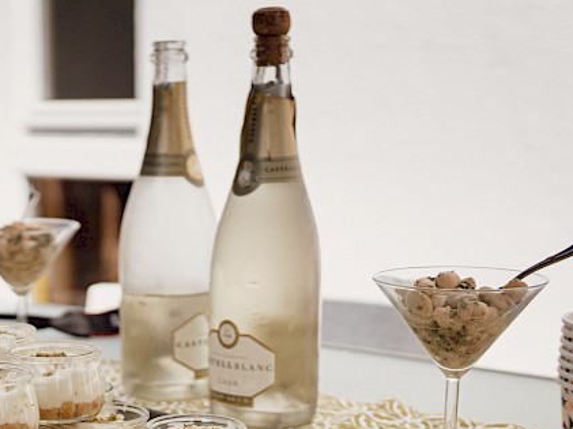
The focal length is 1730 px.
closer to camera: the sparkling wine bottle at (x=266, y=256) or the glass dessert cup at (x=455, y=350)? glass dessert cup
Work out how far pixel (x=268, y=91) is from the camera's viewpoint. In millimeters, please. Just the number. 1274
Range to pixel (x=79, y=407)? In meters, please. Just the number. 1.165
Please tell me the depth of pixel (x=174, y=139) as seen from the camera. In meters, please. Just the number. 1.399
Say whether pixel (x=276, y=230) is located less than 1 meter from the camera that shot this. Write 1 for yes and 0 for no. 0
